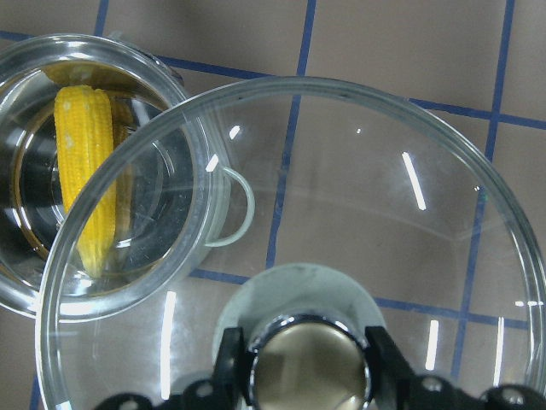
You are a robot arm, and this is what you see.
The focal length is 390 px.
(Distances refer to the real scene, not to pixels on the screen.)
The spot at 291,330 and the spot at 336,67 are 39.1 centimeters apart.
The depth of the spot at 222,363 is 12.7 centimeters.
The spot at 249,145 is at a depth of 45.5 centimeters.
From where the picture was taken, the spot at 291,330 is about 13.3 centimeters away.
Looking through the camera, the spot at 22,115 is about 37.8 centimeters away.
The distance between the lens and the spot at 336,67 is 46.2 centimeters.
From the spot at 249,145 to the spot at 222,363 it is 34.9 centimeters.
